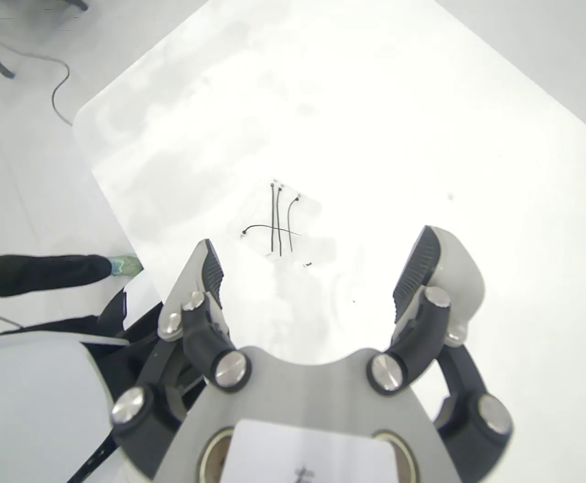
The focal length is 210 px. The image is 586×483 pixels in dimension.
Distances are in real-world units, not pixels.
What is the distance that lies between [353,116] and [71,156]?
5.830 ft

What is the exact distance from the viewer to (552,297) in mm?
235

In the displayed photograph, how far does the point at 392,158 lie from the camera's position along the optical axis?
28.3 cm

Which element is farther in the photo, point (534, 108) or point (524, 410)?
point (534, 108)

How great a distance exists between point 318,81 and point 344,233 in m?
0.240

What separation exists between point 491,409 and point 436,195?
25.5 centimetres

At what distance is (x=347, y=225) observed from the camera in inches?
11.07

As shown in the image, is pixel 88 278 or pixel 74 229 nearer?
pixel 88 278

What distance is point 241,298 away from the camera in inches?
11.41

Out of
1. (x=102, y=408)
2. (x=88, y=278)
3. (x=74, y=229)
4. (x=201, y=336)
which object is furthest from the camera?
(x=74, y=229)

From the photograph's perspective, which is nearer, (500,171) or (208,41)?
(500,171)

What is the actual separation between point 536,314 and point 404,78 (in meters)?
0.345

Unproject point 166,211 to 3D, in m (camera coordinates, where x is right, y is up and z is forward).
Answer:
(-0.230, 0.024, 0.324)

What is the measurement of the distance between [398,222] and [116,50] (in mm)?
1969

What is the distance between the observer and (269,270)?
290 mm

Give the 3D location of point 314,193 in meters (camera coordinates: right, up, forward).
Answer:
(0.005, 0.047, 0.294)

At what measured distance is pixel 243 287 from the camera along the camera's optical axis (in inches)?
11.48

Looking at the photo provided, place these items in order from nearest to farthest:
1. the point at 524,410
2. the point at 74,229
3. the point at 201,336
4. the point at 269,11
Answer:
the point at 201,336 → the point at 524,410 → the point at 269,11 → the point at 74,229

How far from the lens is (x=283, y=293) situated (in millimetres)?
282

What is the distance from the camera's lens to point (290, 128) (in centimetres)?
31.2

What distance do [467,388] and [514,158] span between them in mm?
317

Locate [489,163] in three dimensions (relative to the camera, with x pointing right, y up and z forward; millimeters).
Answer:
(231, 81, 264)

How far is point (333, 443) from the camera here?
4.5cm
